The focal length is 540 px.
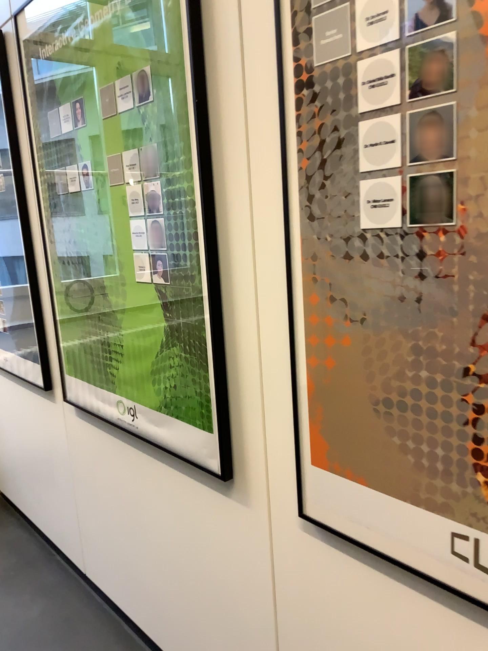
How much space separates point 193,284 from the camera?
4.12ft

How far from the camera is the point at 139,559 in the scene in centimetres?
179

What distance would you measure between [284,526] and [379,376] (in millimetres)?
479

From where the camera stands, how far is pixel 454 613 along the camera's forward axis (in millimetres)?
890

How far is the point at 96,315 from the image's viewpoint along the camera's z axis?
1.65 m

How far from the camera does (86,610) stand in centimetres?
207

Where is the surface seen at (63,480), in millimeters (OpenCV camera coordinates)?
(-734, 664, 2213)

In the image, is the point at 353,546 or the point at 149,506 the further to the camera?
the point at 149,506

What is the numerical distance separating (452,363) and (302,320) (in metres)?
0.31

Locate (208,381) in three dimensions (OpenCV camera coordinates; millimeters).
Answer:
(-79, 145, 1243)

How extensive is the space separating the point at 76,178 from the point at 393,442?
3.98 ft

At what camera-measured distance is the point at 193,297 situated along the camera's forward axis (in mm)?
1268

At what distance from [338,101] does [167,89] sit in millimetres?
487

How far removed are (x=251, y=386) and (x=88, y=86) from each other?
924 mm

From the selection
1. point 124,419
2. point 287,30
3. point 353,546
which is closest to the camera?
point 287,30

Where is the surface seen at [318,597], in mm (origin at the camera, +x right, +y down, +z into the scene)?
(158, 590, 1142)

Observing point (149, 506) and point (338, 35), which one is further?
point (149, 506)

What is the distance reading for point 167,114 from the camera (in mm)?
1213

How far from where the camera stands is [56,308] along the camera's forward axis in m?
1.93

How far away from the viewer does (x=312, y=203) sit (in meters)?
0.94

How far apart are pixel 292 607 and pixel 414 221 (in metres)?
0.90

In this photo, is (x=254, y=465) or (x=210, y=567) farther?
(x=210, y=567)

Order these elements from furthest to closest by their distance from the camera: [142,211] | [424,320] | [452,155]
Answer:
[142,211]
[424,320]
[452,155]
